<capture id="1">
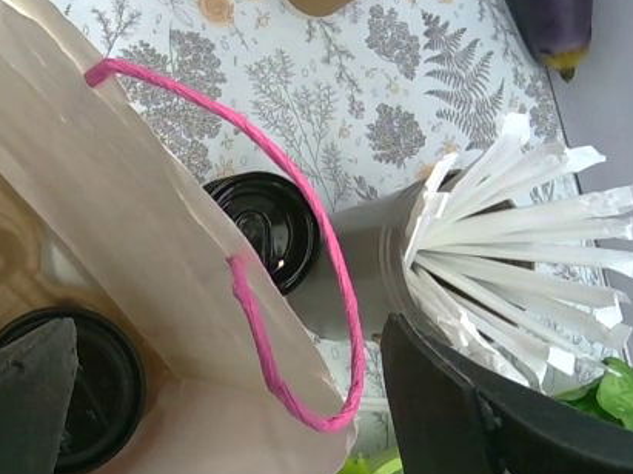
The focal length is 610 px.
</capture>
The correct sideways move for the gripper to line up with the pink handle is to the left.
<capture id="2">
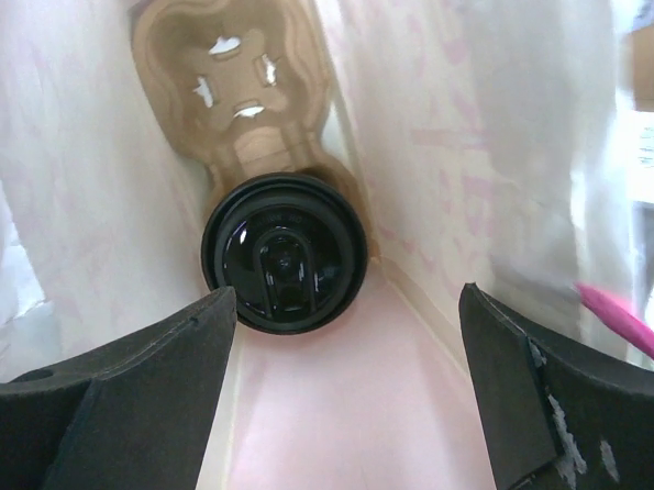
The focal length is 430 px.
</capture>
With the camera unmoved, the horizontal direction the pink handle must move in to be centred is left.
